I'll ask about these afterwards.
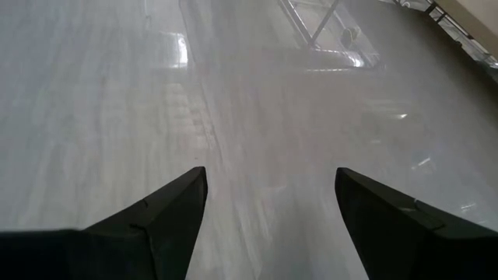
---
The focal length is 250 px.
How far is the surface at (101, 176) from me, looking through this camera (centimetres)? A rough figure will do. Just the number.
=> 10
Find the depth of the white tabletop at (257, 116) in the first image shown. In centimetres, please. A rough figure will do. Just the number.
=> 15
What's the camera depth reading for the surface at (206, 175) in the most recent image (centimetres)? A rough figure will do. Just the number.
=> 11
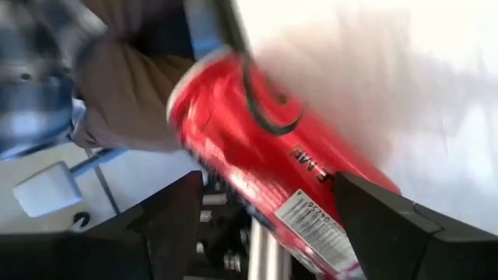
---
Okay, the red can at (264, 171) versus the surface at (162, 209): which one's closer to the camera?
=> surface at (162, 209)
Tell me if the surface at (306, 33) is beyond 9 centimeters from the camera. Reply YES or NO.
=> YES.
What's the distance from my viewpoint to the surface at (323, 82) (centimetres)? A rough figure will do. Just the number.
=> 16
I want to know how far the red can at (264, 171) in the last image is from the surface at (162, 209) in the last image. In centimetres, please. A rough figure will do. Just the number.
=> 5
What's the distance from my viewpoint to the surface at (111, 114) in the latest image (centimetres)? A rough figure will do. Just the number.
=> 32
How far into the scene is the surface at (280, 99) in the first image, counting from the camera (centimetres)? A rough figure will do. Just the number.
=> 16
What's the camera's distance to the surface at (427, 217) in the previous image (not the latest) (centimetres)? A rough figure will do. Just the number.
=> 7
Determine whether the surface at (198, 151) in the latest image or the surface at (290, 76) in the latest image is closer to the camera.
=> surface at (198, 151) in the latest image
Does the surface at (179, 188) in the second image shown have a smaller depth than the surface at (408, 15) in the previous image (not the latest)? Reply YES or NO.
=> YES.
